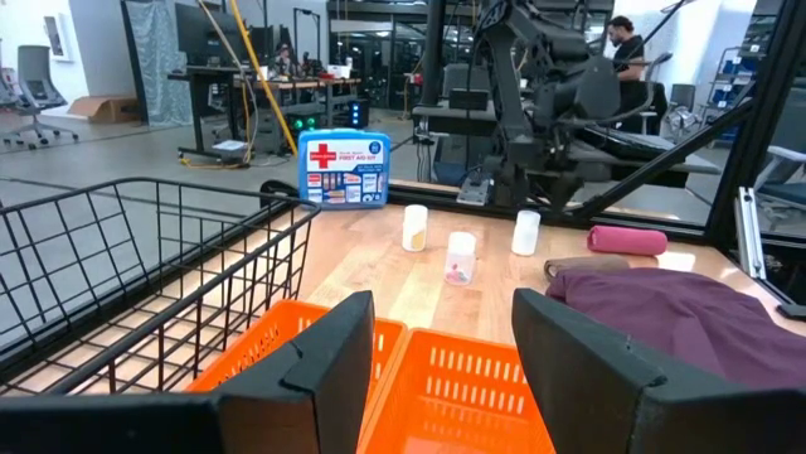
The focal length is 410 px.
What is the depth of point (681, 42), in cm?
426.4
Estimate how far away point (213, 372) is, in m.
0.265
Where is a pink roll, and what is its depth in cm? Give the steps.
Location: (617, 240)
Edges: (589, 238), (666, 244)
Apparent span = √((666 − 589)² + (244 − 238)²) = 77 px
Actual span ≈ 11.6 cm
Depth = focal length × actual span / apparent span = 410 × 11.6 / 77 = 61.8 cm
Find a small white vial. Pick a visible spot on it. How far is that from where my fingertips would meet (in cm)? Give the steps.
Where the fingertips would meet: at (444, 302), depth ≈ 11.0 cm
Small white vial: at (527, 225), depth ≈ 59.1 cm
Ahead = object depth − fingertip depth = 59.1 − 11.0 = 48.1 cm
Right of the fingertips ≈ 16.5 cm
Down from the fingertips ≈ -2.7 cm
Straight-line distance = √(ahead² + right² + down²) = √(48.1² + 16.5² + (-2.7)²) = 50.9 cm
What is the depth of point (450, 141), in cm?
128.4
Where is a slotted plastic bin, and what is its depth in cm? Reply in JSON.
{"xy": [455, 405], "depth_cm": 31.7}
